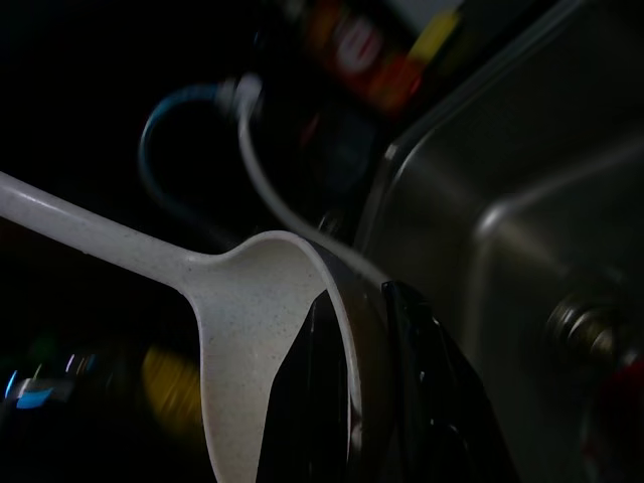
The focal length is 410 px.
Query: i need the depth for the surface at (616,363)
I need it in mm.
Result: 397mm
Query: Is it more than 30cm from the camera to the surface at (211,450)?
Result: nope
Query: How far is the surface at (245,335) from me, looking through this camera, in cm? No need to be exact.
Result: 15cm
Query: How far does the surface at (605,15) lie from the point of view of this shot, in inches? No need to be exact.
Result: 16in
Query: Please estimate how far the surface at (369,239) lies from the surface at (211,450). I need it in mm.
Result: 431mm
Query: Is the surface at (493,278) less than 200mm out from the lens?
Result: nope
